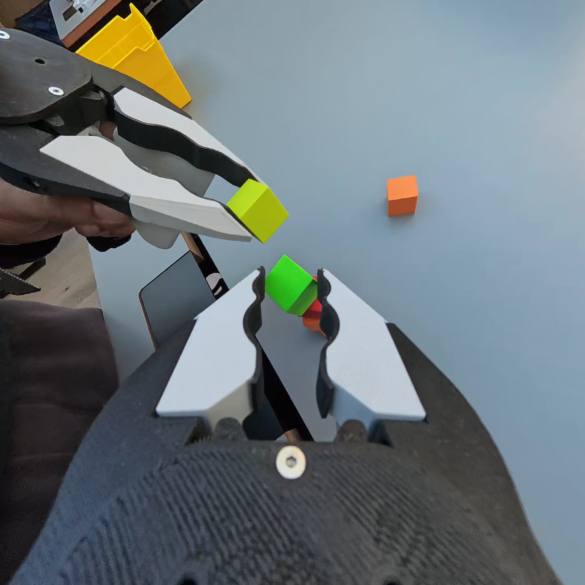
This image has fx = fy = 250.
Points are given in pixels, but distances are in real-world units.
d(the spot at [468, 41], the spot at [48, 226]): 479 mm
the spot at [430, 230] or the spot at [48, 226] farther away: the spot at [430, 230]
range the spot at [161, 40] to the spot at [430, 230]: 861 mm
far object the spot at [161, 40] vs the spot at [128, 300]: the spot at [161, 40]
